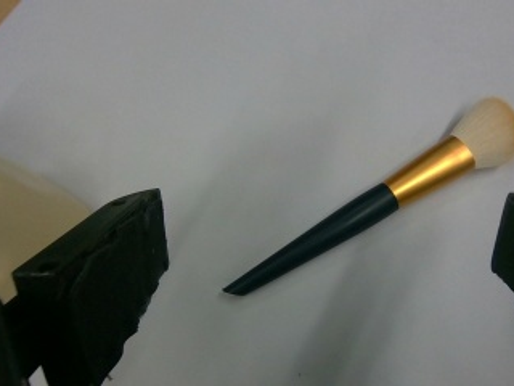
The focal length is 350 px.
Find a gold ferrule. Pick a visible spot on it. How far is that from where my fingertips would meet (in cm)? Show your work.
Where the fingertips would meet: at (326, 216), depth ≈ 11.4 cm
Gold ferrule: at (445, 163), depth ≈ 17.8 cm
Forward = object depth - fingertip depth = 17.8 - 11.4 = 6.4 cm
Right of the fingertips ≈ 6.7 cm
Down from the fingertips ≈ -2.3 cm
Total distance = √(forward² + right² + down²) = √(6.4² + 6.7² + (-2.3)²) = 9.5 cm
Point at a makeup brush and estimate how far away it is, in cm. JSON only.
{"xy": [481, 145], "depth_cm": 17.6}
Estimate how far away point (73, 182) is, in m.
0.22
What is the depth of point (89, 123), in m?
0.23
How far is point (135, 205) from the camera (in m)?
0.08
